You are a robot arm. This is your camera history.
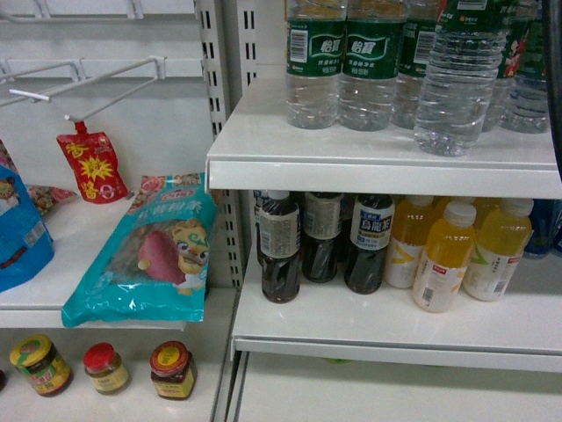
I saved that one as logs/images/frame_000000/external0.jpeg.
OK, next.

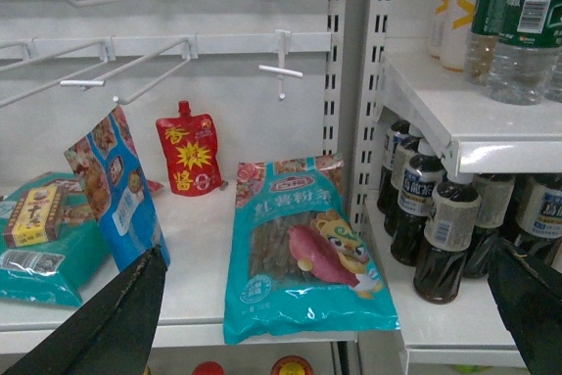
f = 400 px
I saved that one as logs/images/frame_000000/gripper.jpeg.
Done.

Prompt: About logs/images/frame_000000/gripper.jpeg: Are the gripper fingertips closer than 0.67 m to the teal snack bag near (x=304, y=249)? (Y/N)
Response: Y

